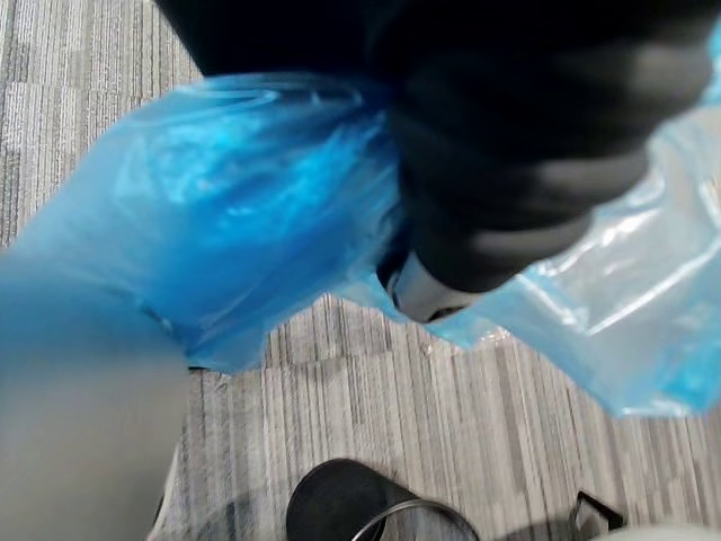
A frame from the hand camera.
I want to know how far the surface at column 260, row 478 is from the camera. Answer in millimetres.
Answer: 542
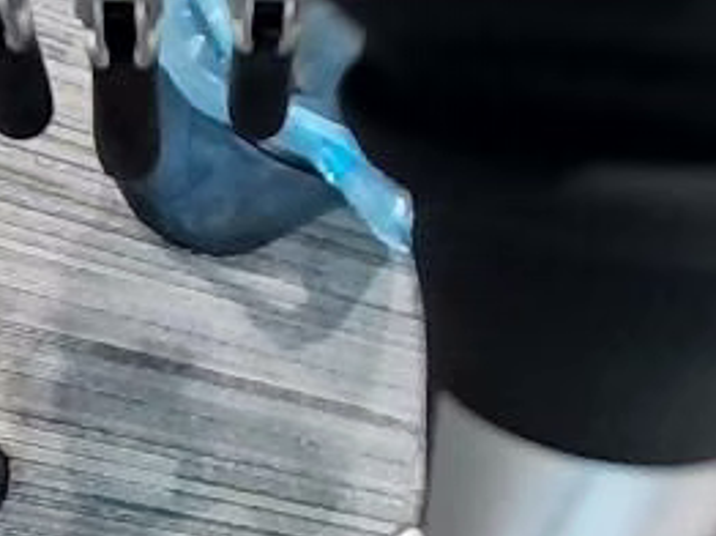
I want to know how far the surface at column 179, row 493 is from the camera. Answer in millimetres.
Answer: 568
